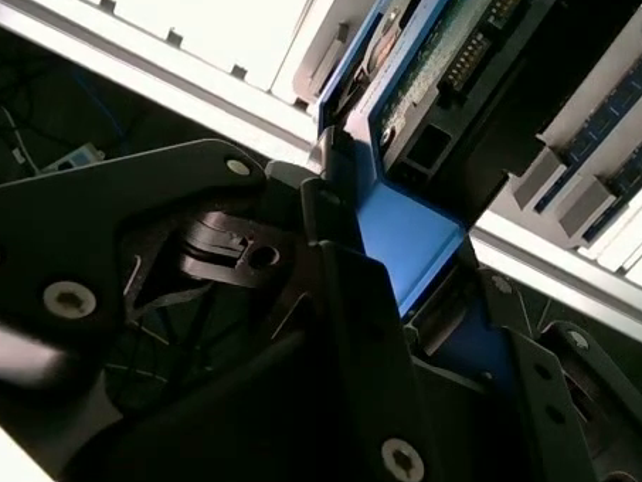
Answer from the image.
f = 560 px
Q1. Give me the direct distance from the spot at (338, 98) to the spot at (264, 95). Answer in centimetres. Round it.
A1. 11

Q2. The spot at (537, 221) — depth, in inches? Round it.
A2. 14

